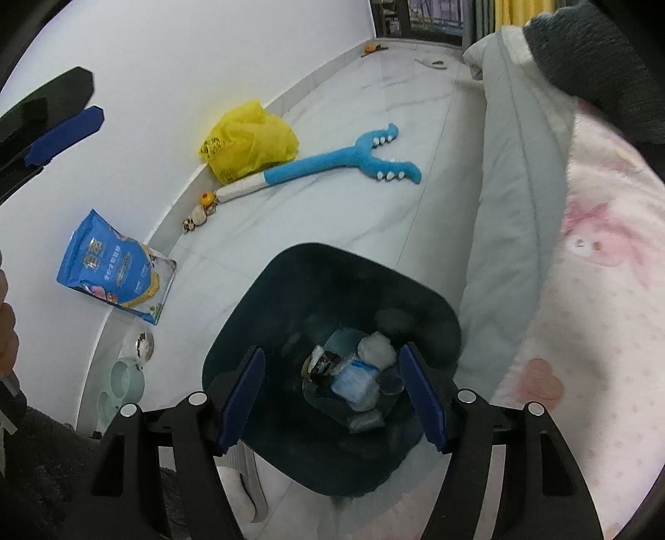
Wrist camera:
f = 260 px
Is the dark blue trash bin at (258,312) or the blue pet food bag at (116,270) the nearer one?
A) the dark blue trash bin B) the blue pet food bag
A
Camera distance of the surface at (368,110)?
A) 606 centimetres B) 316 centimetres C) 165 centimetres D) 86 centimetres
D
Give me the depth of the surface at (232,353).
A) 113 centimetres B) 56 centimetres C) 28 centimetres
C
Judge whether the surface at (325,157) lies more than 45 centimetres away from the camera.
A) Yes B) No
A
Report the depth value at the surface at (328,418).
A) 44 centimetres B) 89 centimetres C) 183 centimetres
A
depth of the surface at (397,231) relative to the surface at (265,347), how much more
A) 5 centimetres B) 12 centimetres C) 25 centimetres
C
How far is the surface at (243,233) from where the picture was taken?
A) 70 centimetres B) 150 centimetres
A
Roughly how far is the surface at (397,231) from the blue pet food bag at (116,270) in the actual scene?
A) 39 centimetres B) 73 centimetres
B
